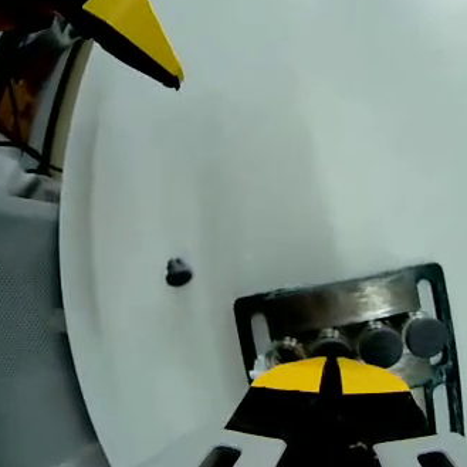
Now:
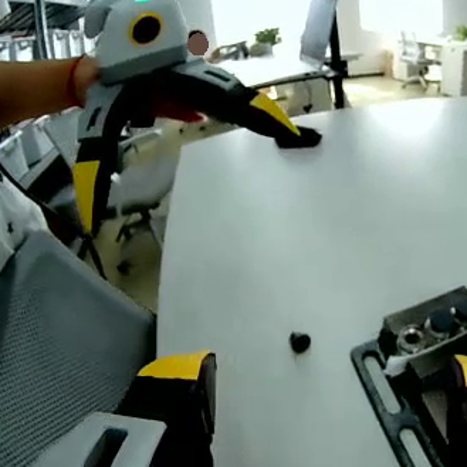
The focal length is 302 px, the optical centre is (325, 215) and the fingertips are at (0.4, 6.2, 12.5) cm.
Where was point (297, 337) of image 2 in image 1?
[175, 271]
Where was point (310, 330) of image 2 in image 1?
[194, 263]
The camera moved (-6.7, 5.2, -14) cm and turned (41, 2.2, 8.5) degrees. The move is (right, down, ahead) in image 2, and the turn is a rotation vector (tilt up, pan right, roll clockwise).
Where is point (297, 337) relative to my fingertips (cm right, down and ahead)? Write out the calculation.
Same point in image 1: (175, 271)
Lens distortion: large, but it mostly cancels out here
With the camera's turn undone = (175, 271) rotated by (-41, -2.2, -8.5) degrees = (96, 652)
Parallax in y = 652 - 337 = 315 px
Pixels from centre = 652 - 215 = 437 px
Depth = (focal length * move down - pixels from centre * move ahead) / parallax = (302 * 5.2 - 437 * (-14)) / 315 = (1570.4 - (-6118)) / 315 = 7688.4 / 315 = 24.4 cm
Right of the camera: about -2.4 cm
Down from the camera: about 10.4 cm
Offset = (right, down, depth) - fingertips = (-2.4, 10.4, 24.4) - (0.4, 6.2, 12.5) = (-2.8, 4.2, 11.9) cm
Would the fingertips close on that exact spot? no
